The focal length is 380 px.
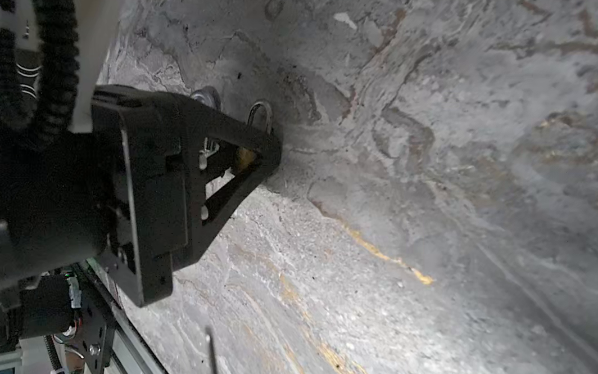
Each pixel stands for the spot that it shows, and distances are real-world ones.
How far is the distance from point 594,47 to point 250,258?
16.1 cm

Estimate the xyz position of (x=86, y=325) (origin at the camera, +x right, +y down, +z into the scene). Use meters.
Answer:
(-0.225, 0.137, 0.356)

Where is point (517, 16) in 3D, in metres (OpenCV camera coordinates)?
(0.068, -0.051, 0.144)

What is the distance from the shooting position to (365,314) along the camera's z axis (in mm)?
170

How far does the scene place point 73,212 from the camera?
0.12 m

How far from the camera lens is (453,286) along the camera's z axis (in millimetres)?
148

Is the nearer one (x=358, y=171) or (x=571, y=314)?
(x=571, y=314)

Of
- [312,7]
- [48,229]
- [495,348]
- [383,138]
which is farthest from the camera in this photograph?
[312,7]

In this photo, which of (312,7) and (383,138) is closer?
(383,138)

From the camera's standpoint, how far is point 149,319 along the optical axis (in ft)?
0.96

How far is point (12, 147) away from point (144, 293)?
64 mm

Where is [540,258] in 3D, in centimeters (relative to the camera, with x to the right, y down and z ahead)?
(7.3, 2.2, 13.4)

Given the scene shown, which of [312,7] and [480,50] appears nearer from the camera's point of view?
[480,50]

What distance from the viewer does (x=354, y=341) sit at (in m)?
0.17

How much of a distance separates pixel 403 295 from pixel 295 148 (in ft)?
0.28

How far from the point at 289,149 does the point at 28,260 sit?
132 millimetres

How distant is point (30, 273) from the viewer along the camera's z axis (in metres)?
0.11

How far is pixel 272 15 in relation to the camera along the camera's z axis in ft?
0.71

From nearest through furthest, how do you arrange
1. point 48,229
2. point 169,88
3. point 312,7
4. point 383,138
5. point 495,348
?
point 48,229 → point 495,348 → point 383,138 → point 312,7 → point 169,88

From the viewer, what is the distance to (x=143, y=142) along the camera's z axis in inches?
4.59

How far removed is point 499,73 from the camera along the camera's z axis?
146 mm

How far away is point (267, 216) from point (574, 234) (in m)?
0.13

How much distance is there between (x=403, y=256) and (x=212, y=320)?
137 mm
